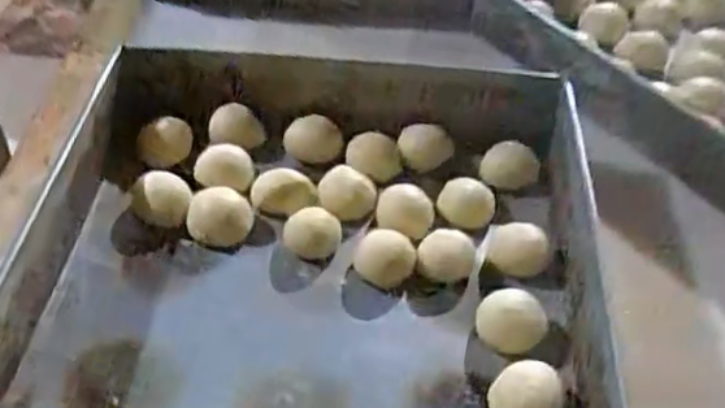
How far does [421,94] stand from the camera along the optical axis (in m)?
0.770

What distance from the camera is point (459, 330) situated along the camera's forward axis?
599 millimetres

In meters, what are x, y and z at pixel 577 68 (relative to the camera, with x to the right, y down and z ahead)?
(0.217, -0.134, 0.852)

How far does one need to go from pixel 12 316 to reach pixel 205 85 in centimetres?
28.4

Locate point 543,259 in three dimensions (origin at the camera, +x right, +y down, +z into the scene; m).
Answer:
(0.144, 0.047, 0.652)

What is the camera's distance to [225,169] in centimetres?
70.8

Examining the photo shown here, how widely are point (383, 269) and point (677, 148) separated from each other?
325 mm

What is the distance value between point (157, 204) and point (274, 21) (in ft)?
1.139

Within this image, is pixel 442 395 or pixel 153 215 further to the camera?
pixel 153 215

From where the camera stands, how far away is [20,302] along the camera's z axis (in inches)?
22.80

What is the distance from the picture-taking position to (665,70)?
89.7 cm

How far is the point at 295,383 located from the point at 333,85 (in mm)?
321

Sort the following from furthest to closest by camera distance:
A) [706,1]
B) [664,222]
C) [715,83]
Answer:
[706,1] → [715,83] → [664,222]

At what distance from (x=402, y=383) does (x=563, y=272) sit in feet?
0.545

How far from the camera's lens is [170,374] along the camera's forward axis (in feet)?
1.841

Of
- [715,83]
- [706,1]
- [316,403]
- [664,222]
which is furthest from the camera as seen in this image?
[706,1]

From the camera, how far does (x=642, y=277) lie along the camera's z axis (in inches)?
26.13

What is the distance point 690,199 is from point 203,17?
575mm

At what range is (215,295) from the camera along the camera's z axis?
24.45 inches

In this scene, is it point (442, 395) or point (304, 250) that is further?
point (304, 250)

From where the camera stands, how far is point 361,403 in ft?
1.816

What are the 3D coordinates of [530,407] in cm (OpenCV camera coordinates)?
(11.4, 13.9, 54.0)
